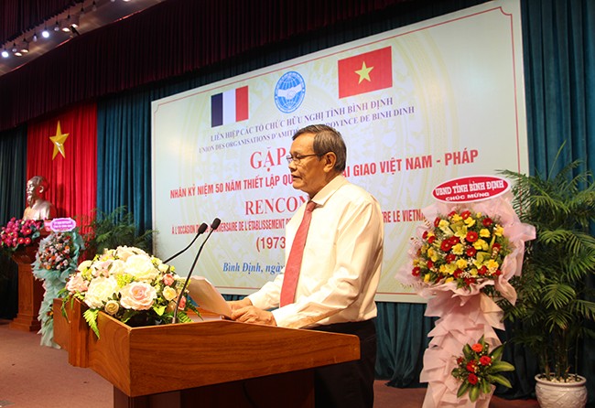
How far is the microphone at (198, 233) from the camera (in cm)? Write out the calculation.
Opposite edges: (165, 263), (206, 223)
Physical size across the line of sight ≈ 18.1 cm
Size in pixels = √((206 - 165)² + (263 - 223)²) = 57 px
Focal length ≈ 550 px
Depth = focal length × physical size / size in pixels = 550 × 18.1 / 57 = 174.6 cm
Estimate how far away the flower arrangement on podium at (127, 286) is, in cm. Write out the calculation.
Opposite edges: (63, 299), (185, 278)
Physical size across the line of sight ≈ 32.5 cm
Size in pixels = √((185 - 63)² + (299 - 278)²) = 124 px
Depth = focal length × physical size / size in pixels = 550 × 32.5 / 124 = 144.2 cm
